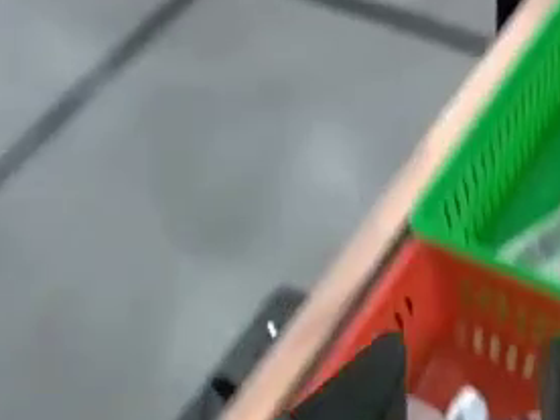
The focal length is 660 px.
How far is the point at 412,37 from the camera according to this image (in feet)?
5.224

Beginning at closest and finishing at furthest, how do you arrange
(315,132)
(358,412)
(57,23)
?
(358,412)
(315,132)
(57,23)

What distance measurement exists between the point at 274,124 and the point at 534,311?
4.452 ft

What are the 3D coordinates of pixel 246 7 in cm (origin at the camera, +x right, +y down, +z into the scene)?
(-7.5, -52.7, 181.7)

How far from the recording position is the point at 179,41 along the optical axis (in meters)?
1.800

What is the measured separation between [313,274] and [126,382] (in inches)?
15.33

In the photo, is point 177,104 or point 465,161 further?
point 177,104

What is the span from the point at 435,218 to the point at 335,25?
1.532 m

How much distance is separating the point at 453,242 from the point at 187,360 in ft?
3.602

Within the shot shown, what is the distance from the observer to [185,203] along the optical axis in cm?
147.3

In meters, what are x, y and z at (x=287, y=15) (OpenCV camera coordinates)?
(0.028, -0.495, 1.754)

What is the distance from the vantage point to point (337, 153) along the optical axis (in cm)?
144.0

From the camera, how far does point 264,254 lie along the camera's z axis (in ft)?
4.392

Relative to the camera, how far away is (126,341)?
131.1 centimetres

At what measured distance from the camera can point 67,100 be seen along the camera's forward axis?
5.820ft

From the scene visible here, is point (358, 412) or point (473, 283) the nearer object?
point (358, 412)

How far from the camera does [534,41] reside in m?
0.253

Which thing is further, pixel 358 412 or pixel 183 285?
pixel 183 285

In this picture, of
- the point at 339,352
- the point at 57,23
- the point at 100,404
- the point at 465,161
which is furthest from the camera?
the point at 57,23

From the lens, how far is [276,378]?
25.8cm

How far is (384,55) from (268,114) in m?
0.309

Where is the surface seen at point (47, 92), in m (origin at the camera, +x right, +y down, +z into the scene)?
(-0.557, -0.286, 1.815)

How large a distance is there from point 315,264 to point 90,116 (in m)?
0.737
